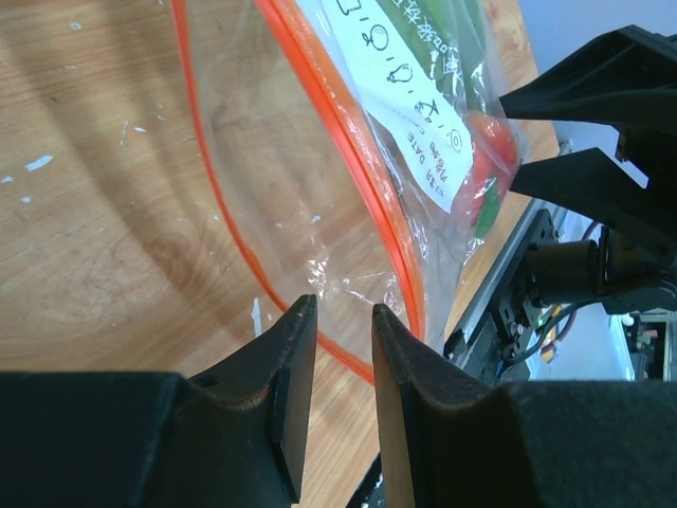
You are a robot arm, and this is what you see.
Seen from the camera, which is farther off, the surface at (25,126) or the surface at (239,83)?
the surface at (239,83)
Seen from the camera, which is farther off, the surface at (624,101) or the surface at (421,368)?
the surface at (624,101)
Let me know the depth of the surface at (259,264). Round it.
0.20 meters
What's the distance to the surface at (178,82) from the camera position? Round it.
0.17 meters
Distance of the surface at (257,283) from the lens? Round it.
0.19 meters
